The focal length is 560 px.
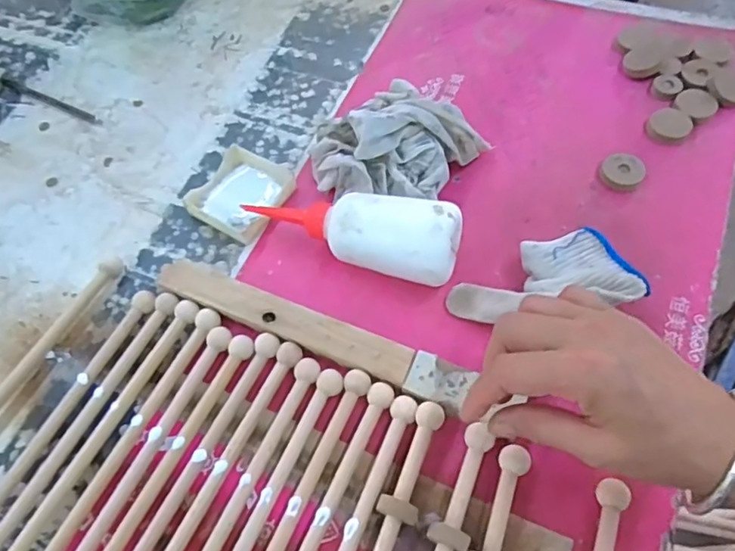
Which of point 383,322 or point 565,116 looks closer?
point 383,322

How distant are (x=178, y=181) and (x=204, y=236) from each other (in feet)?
0.226

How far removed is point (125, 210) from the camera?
50.8 cm

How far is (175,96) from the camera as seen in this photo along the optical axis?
57.4 cm

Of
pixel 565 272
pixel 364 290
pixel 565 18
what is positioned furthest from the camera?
pixel 565 18

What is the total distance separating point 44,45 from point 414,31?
16.07 inches

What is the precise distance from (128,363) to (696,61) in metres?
0.567

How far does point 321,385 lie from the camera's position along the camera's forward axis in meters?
0.404

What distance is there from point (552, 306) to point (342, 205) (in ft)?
0.592

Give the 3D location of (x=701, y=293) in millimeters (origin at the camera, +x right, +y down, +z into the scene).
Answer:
(250, 13, 423)

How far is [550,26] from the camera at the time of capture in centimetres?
57.7

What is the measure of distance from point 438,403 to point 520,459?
0.063m

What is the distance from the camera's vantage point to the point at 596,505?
35.5 cm

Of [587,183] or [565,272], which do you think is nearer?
[565,272]

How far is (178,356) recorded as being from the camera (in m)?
0.427

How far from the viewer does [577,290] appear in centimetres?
33.5

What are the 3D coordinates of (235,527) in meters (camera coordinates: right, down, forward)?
(-0.085, 0.163, 0.365)

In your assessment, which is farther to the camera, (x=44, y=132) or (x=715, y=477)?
(x=44, y=132)

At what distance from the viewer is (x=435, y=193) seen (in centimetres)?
45.9

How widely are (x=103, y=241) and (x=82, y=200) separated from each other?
0.052m

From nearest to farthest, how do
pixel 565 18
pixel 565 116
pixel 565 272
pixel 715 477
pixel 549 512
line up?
pixel 715 477 < pixel 549 512 < pixel 565 272 < pixel 565 116 < pixel 565 18

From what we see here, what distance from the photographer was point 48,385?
16.80 inches

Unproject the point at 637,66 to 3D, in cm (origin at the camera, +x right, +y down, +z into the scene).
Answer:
(25.6, -19.8, 53.4)
